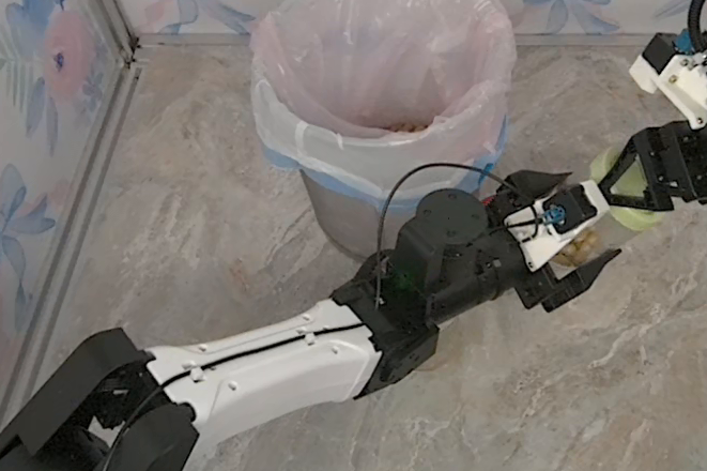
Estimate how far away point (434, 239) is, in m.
0.613
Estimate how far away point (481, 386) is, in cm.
89.9
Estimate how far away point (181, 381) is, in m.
0.479
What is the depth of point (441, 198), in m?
0.641
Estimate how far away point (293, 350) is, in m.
0.552
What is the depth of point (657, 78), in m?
0.681
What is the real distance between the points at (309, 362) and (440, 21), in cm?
46.8
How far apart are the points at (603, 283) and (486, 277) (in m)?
0.334
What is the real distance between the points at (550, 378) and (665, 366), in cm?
13.4
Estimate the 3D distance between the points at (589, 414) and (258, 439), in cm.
36.2
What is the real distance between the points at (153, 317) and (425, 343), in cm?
46.5
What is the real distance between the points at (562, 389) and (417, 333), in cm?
31.9
